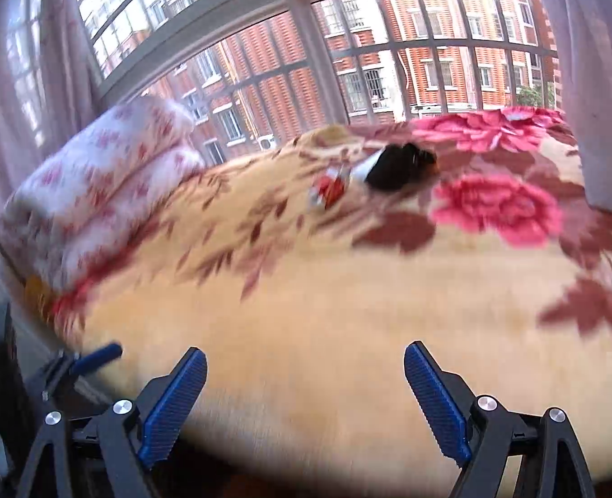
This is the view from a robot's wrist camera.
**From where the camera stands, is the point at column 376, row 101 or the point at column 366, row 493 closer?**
the point at column 366, row 493

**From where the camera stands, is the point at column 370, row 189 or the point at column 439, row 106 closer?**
the point at column 370, row 189

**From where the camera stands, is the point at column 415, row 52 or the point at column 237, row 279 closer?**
the point at column 237, row 279

